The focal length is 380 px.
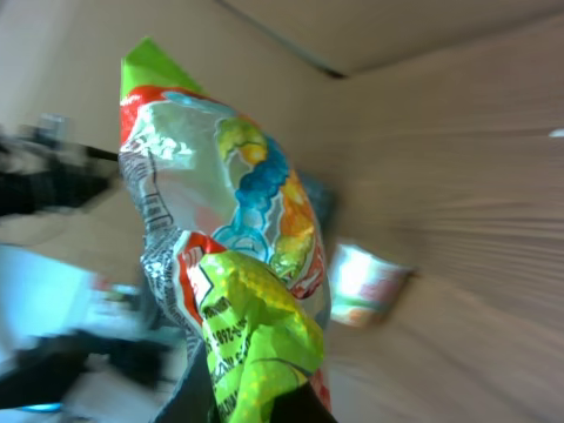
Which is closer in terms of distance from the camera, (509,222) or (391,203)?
(509,222)

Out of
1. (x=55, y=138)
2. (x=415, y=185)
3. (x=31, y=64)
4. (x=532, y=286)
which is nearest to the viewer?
(x=532, y=286)

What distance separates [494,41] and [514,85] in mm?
108

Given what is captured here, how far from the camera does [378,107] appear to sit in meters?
0.801

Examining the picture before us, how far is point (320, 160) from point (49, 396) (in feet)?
2.316

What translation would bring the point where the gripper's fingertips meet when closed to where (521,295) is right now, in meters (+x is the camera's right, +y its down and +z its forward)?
(0.255, 0.053, 0.323)

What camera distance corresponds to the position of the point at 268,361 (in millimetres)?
69

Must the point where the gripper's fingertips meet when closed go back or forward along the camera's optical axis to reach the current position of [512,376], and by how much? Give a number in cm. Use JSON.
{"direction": "forward", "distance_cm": 29.9}

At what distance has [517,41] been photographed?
56.0 centimetres

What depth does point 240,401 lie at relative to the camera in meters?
0.063

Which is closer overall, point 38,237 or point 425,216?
point 425,216

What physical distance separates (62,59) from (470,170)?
3.012ft

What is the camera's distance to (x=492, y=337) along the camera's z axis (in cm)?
42.4

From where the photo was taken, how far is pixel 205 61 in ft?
3.322

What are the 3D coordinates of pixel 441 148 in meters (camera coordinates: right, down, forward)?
(0.239, -0.095, 0.600)

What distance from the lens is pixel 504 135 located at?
1.687 feet

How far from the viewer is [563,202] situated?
1.381 feet

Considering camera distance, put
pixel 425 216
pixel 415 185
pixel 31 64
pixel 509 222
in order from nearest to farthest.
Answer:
pixel 509 222 → pixel 425 216 → pixel 415 185 → pixel 31 64

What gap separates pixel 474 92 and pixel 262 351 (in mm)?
628

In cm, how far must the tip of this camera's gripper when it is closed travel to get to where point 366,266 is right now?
45.3

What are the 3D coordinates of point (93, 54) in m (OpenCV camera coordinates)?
(-0.470, -0.392, 0.902)

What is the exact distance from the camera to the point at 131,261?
0.977 metres

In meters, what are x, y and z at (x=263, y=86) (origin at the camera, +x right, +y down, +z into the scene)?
(-0.054, -0.359, 1.091)

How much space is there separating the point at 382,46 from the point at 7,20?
33.67 inches

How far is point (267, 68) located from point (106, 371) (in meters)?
0.877

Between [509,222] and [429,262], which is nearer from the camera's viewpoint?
[509,222]

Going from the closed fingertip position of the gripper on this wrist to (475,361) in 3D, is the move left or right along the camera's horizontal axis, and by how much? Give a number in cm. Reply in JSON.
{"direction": "right", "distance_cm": 21.5}
